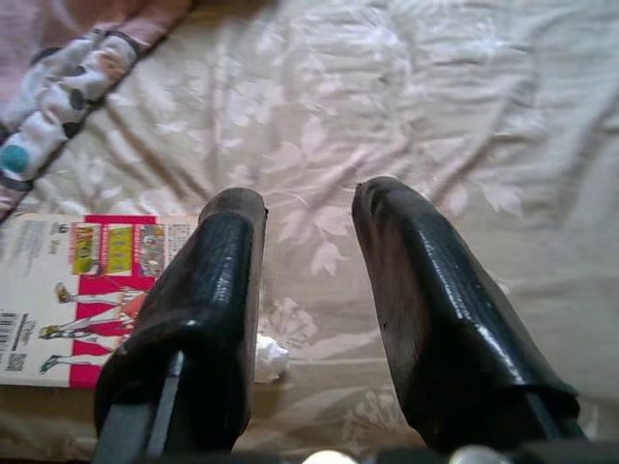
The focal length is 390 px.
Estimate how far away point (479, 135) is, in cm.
40.0
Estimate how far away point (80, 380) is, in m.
0.306
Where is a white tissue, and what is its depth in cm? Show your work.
Location: (272, 357)
Edge pixels: (269, 382), (273, 339)
Apparent span = √((273 − 269)² + (382 − 339)²) = 43 px
Actual span ≈ 3.3 cm
Distance = focal length × actual span ÷ apparent span = 390 × 3.3 ÷ 43 = 29.9 cm
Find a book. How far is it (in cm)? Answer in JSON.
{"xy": [78, 275], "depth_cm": 33.9}
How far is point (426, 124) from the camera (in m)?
0.409
